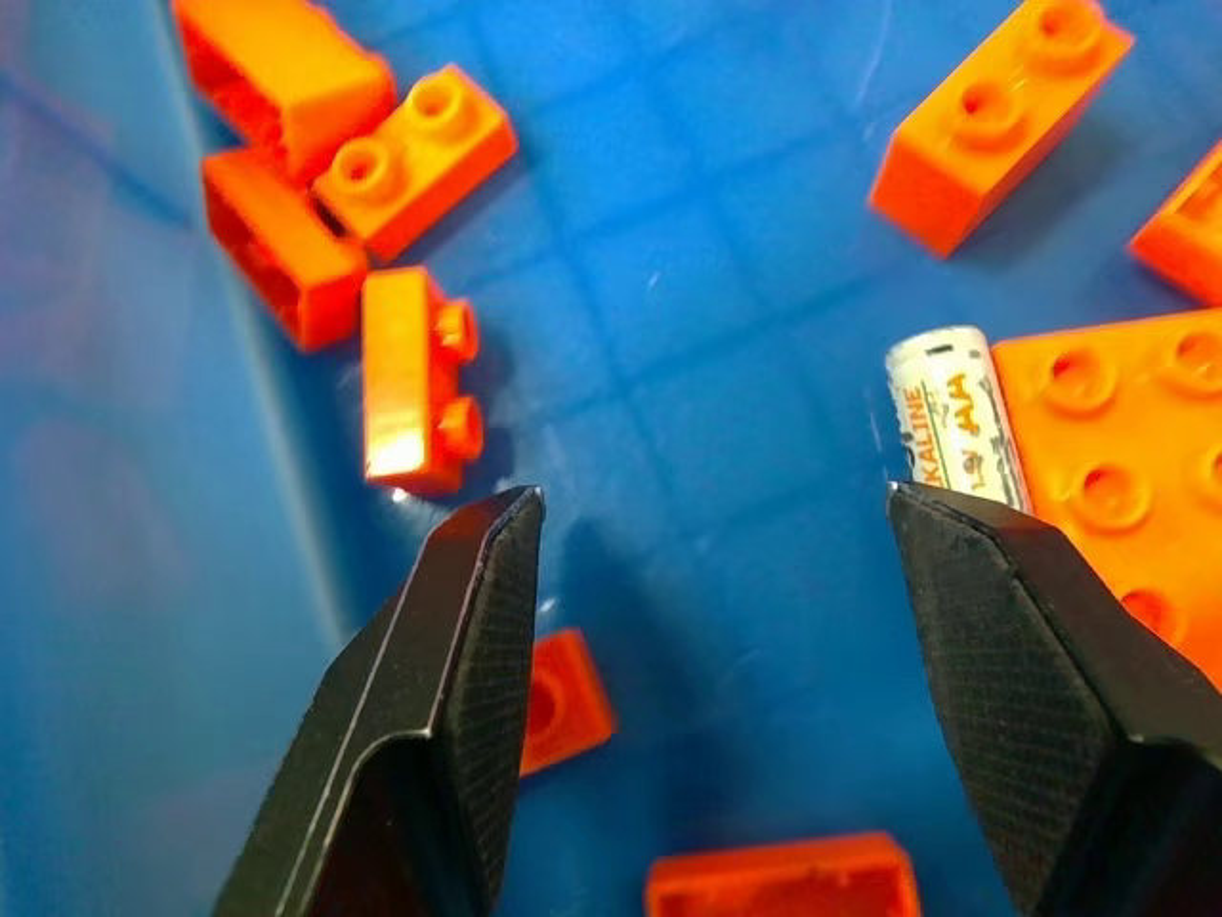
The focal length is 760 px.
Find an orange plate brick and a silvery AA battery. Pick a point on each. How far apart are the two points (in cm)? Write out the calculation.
Orange plate brick: pixel (396, 180), depth ≈ 12.6 cm
Silvery AA battery: pixel (957, 434), depth ≈ 10.5 cm
Gap across the image ≈ 9.4 cm
Depth gap = 12.6 − 10.5 = 2.1 cm
Total distance = √(gap across the image² + depth gap²) = √(9.4² + 2.1²) = 9.6 cm
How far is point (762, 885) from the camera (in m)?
0.092
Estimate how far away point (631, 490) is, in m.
0.119
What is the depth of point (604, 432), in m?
0.122
